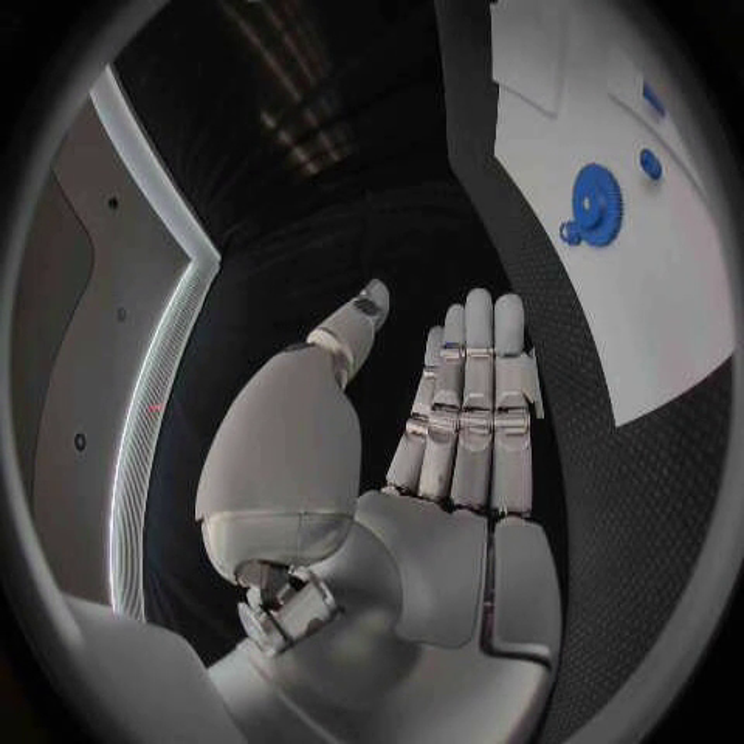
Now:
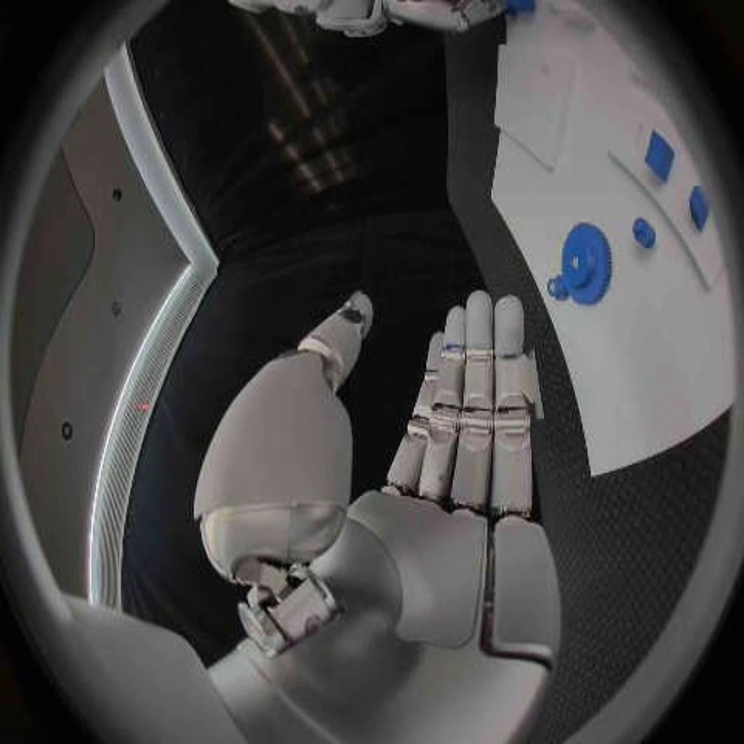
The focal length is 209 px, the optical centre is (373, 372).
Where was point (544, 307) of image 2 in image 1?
[557, 257]
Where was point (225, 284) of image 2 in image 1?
[228, 277]
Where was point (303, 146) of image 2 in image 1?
[296, 130]
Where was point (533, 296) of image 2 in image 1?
[546, 248]
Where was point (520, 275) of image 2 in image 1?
[530, 228]
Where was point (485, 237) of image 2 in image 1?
[491, 197]
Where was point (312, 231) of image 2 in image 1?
[312, 214]
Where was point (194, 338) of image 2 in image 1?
[201, 335]
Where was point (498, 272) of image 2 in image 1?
[506, 229]
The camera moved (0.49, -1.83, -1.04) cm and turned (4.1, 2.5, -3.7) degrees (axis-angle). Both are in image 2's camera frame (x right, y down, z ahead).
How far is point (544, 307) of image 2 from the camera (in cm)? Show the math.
Same point in image 1: (557, 257)
Lens distortion: too large to triangulate
Depth by eye ≈ 21.1 cm
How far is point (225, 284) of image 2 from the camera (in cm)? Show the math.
Same point in image 1: (228, 277)
Lens distortion: too large to triangulate
Depth by eye ≈ 140.5 cm
